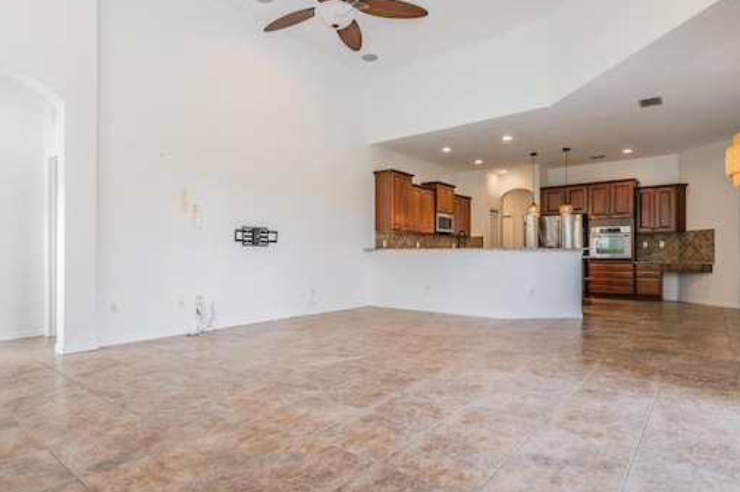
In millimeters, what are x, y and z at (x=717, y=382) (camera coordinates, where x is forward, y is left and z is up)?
(3177, -2620, -1032)

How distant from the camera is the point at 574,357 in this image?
3953 millimetres

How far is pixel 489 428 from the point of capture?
2365 millimetres

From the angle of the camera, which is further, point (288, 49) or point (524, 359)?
point (288, 49)

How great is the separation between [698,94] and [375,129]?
189 inches

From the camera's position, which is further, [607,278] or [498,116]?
[607,278]

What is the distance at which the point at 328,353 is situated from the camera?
13.7 ft

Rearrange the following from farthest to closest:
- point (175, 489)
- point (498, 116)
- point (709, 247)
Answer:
point (709, 247) > point (498, 116) > point (175, 489)

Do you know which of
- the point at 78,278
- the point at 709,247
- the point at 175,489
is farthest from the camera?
the point at 709,247

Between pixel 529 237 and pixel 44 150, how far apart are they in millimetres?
8066

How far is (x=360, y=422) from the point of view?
246cm

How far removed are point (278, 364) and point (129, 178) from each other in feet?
8.92

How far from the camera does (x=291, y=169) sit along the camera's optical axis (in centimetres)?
649

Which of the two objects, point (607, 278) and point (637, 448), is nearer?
point (637, 448)

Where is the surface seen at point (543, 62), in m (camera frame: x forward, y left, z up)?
(5.85, -2.40, 2.53)

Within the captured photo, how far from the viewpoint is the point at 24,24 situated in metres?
3.93

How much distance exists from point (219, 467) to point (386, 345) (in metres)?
2.72

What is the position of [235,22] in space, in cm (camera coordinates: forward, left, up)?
(569, 180, 298)

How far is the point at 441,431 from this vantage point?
2.34 metres

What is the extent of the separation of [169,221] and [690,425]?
16.7 feet

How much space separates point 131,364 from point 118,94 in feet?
9.44

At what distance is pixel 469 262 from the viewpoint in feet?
22.4

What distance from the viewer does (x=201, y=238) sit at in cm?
532
